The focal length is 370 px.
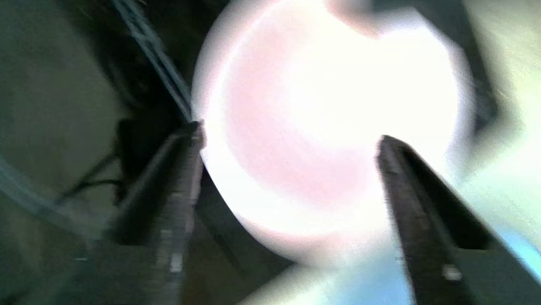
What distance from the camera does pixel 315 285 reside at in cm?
25.2

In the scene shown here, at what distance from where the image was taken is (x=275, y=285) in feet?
0.80

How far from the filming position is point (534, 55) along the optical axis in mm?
291

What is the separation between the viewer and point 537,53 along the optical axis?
0.29 metres

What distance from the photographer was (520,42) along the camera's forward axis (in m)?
0.29

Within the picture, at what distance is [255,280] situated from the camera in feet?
0.81

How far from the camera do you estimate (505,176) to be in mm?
306
